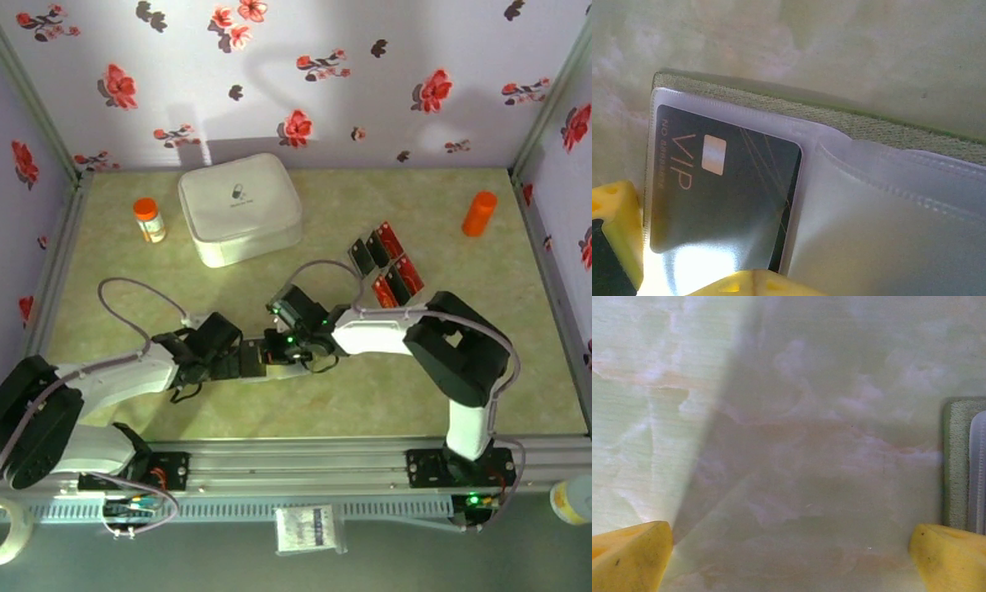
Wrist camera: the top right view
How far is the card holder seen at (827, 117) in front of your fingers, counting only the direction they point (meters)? Around 0.008 meters to go.
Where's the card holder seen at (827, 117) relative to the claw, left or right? That's right.
